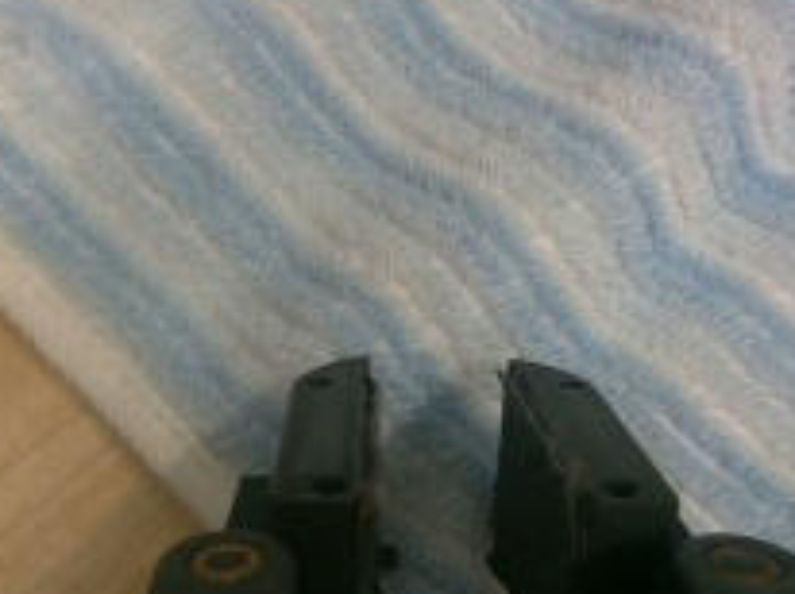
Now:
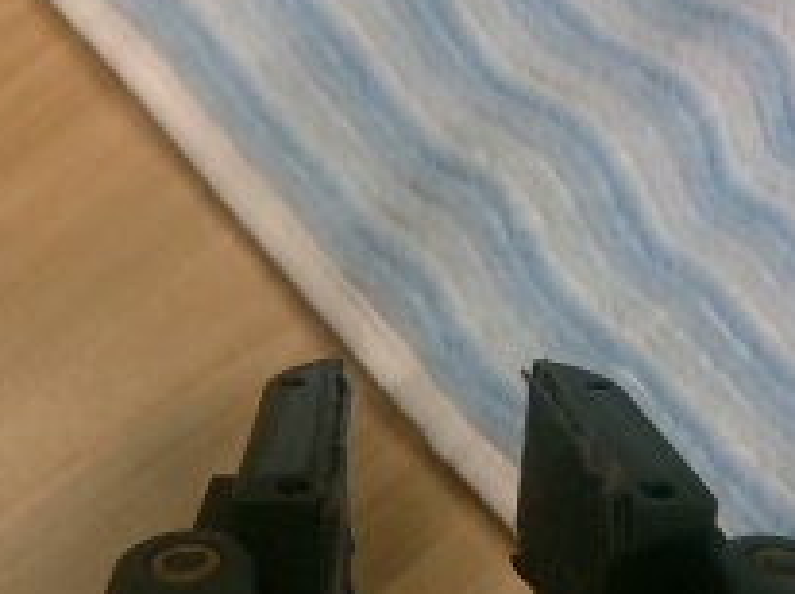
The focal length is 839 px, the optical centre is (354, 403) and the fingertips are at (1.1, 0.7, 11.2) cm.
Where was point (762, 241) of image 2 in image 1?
[721, 319]
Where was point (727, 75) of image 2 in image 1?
[664, 114]
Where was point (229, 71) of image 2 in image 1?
[34, 181]
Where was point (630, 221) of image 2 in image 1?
[557, 319]
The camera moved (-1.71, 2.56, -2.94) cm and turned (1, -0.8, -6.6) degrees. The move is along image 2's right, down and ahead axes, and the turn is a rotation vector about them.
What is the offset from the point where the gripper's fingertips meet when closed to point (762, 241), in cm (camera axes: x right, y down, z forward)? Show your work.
Same point in image 1: (721, 319)
Lens distortion: small
Corrected for the turn = (721, 319) rotated by (-1, 0.8, 6.6) degrees = (741, 377)
Parallax in y = 377 - 241 = 136 px
Pixels from centre = 377 - 403 = -26 px
Depth = (focal length * move down - pixels from centre * move ahead) / parallax = (839 * 2.56 - (-26) * (-2.94)) / 136 = (2147.84 - 76.44) / 136 = 2071.4 / 136 = 15.2 cm
Right of the camera = (x - centre x) * depth / focal length = (762 - 354) * 15.2 / 839 = 7.4 cm
Down from the camera = (y - centre y) * depth / focal length = (241 - 403) * 15.2 / 839 = -2.9 cm
Offset = (right, down, depth) - fingertips = (7.4, -2.9, 15.2) - (1.1, 0.7, 11.2) = (6.3, -3.6, 4.0) cm
Would the fingertips close on that exact spot? no
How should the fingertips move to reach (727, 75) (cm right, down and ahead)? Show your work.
Same point in image 1: (664, 114)
Lens distortion: small
Corrected for the turn = (664, 114) rotated by (-1, 0.8, 6.6) degrees = (706, 167)
Parallax in y = 167 - 75 = 92 px
Pixels from centre = 167 - 403 = -236 px
Depth = (focal length * move down - pixels from centre * move ahead) / parallax = (839 * 2.56 - (-236) * (-2.94)) / 92 = (2147.84 - 693.84) / 92 = 1454 / 92 = 15.8 cm
Right of the camera = (x - centre x) * depth / focal length = (727 - 354) * 15.8 / 839 = 7.0 cm
Down from the camera = (y - centre y) * depth / focal length = (75 - 403) * 15.8 / 839 = -6.2 cm
Offset = (right, down, depth) - fingertips = (7.0, -6.2, 15.8) - (1.1, 0.7, 11.2) = (5.9, -6.9, 4.6) cm
Would the fingertips close on that exact spot? no
